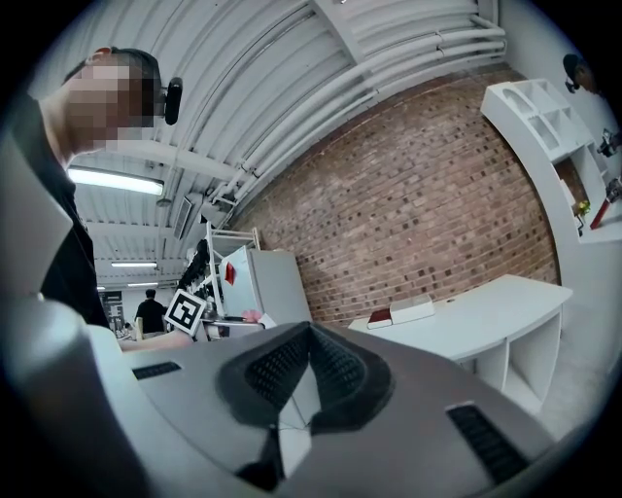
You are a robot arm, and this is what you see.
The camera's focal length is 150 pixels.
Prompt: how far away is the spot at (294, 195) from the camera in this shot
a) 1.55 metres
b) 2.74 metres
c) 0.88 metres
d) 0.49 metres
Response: a) 1.55 metres

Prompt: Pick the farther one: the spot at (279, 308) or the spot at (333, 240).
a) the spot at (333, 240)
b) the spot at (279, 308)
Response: a) the spot at (333, 240)

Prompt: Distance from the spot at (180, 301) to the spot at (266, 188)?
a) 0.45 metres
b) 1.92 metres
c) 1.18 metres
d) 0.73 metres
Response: b) 1.92 metres

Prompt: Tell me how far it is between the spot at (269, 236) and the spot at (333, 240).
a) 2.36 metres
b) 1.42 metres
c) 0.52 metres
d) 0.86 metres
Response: d) 0.86 metres

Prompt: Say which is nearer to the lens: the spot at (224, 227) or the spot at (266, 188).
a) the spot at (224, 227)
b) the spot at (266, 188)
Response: b) the spot at (266, 188)

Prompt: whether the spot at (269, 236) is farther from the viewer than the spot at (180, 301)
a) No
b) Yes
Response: b) Yes

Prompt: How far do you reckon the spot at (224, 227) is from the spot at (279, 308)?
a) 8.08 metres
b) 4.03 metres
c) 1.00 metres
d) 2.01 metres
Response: d) 2.01 metres

